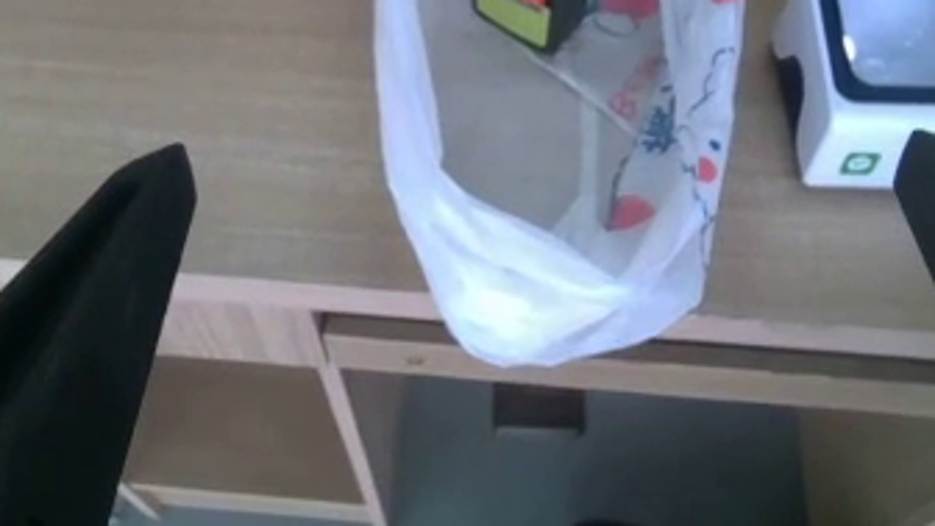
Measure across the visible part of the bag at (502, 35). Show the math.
Real span ≈ 17.3 cm
Edge pixels: (373, 40), (740, 26)
Apparent span = √((740 - 373)² + (40 - 26)²) = 367 px
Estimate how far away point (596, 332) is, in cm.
40.5
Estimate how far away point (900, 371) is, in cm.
49.5
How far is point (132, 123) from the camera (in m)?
0.491
